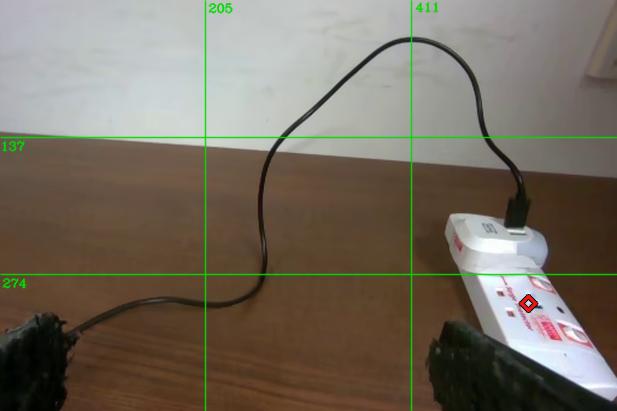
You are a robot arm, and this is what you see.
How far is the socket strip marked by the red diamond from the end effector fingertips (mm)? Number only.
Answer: 308
